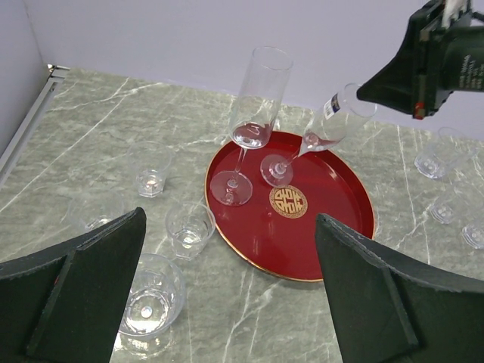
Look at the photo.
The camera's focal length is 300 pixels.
**Question:** relative to the short tumbler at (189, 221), is the gold emblem left or right in the picture?
**Answer:** right

**Question:** Quick check: is the tray at (269, 231) within 0.1m of the fingertips on the gripper, as the crow flies? (Y/N)
**Answer:** N

**Question:** Does forward motion of 0.39m put the gripper's fingertips on the near side of the point level with the short tumbler? (Y/N)
**Answer:** N

